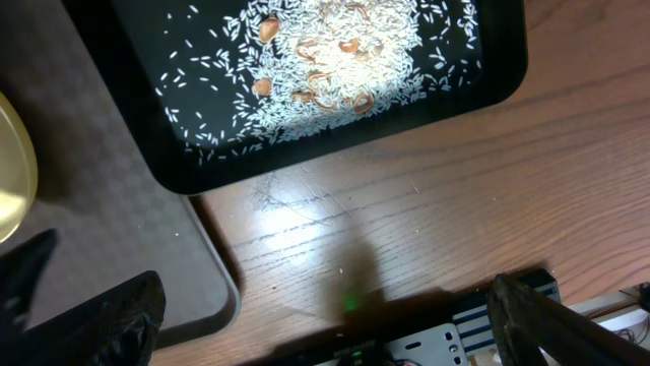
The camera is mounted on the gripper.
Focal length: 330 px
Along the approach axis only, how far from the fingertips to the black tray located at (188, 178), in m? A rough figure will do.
roughly 0.17 metres
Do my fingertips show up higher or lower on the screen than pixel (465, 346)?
higher
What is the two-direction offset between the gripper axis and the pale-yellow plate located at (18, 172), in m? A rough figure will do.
0.26 metres to the left; 0.04 metres down
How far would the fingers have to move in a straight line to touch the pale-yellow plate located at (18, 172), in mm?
roughly 315 millimetres
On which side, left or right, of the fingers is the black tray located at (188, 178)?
left
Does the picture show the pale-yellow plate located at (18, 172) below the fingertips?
no
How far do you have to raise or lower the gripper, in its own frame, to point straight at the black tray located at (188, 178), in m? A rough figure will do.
0.04 metres down
